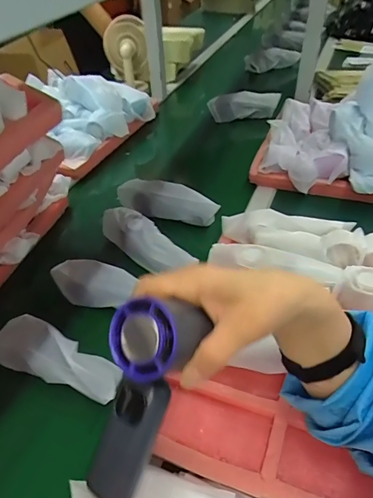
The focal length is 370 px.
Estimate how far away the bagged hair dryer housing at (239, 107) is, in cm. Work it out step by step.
Endpoints: (207, 105), (280, 98)
True size ≈ 19.8 cm
Size in the image = sqrt((280 - 207)^2 + (105 - 98)^2) = 73 px
Distance from the camera = focal length * true size / size in the image = 370 * 19.8 / 73 = 100.4 cm
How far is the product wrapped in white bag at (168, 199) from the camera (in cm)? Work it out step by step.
Endpoints: (117, 192), (218, 211)
True size ≈ 20.0 cm
Size in the image = sqrt((218 - 117)^2 + (211 - 192)^2) = 103 px
Distance from the camera = focal length * true size / size in the image = 370 * 20.0 / 103 = 71.8 cm
